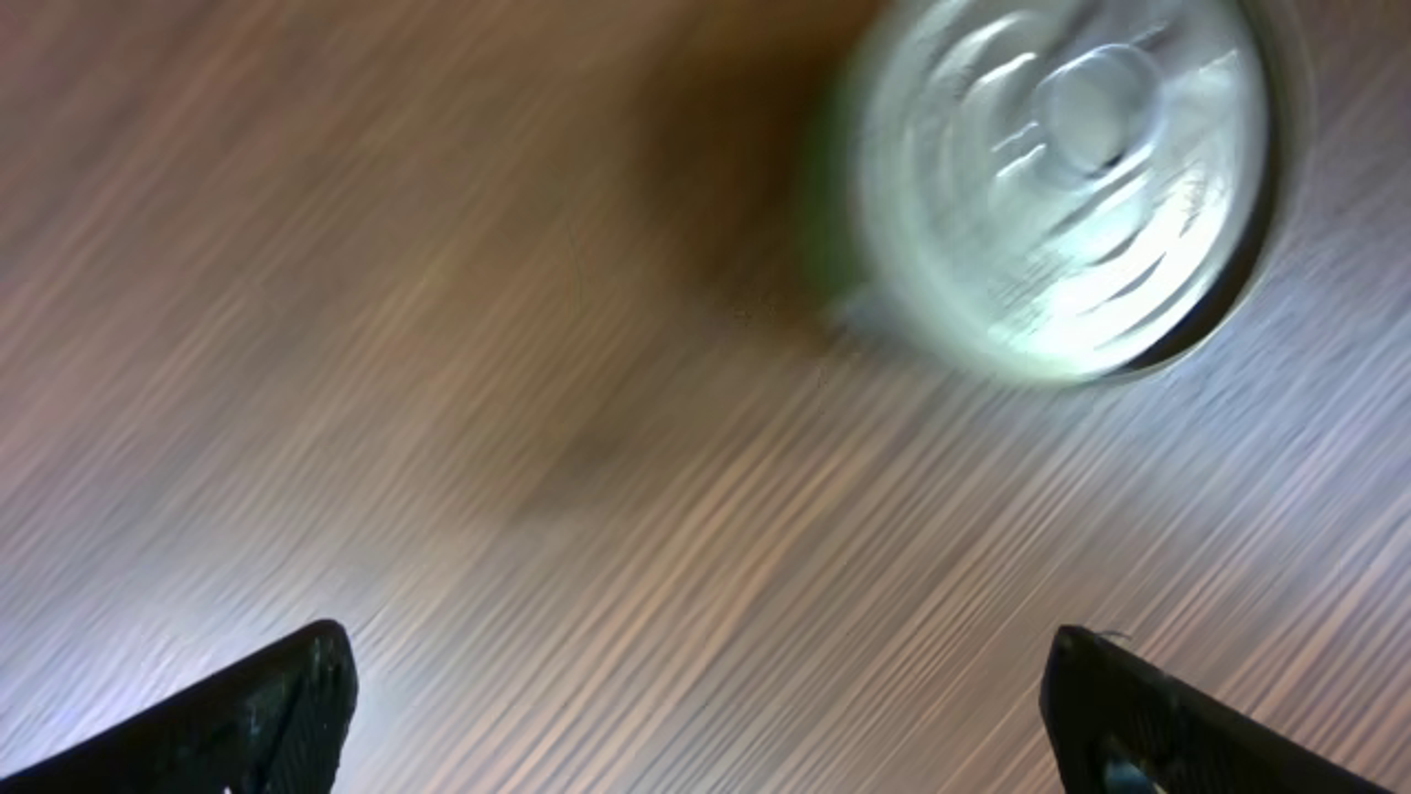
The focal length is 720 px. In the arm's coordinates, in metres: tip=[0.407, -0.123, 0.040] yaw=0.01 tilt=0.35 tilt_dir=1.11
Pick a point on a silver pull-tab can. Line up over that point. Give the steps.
Silver pull-tab can: at (1054, 155)
Where the gripper would land: (659, 538)
Offset right in the image: about 0.064 m
Offset up in the image: about 0.071 m
Image right, in the arm's axes = (cos(yaw), sin(yaw)) = (cos(0.01), sin(0.01)) = (1.000, 0.010)
Image up, in the arm's axes = (-sin(yaw), cos(yaw)) = (-0.010, 1.000)
Move = offset right * image right + offset up * image up = 0.064 * (1.000, 0.010) + 0.071 * (-0.010, 1.000) = (0.063, 0.072) m
Goal = tip + move = (0.407, -0.123) + (0.063, 0.072) = (0.470, -0.051) m
Distance to move = sqrt(0.063^2 + 0.072^2) = 0.096 m
Lined up to begin with (within 0.02 m)? 0.096 >= 0.02, so no
